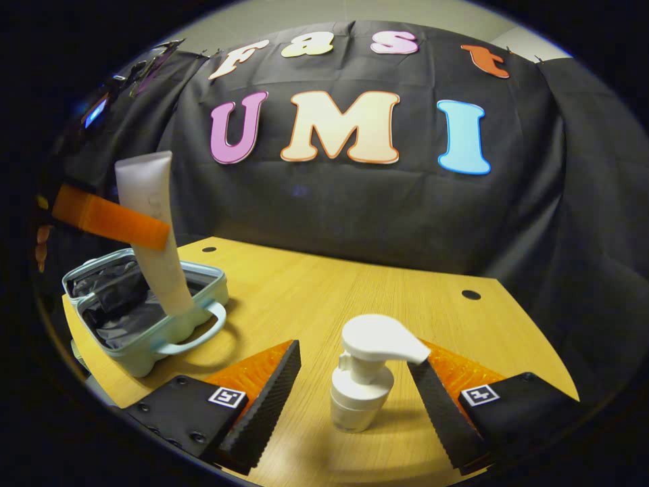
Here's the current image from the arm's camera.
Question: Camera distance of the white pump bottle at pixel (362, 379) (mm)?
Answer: 128 millimetres.

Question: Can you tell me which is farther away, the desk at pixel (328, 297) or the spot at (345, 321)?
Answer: The desk at pixel (328, 297) is more distant.

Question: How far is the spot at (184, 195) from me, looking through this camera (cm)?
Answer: That's 81.5 centimetres.

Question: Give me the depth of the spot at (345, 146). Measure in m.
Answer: 0.597 metres or so.

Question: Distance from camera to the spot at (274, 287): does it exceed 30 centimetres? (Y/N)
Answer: Y

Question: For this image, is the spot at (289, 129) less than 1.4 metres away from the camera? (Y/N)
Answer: Y

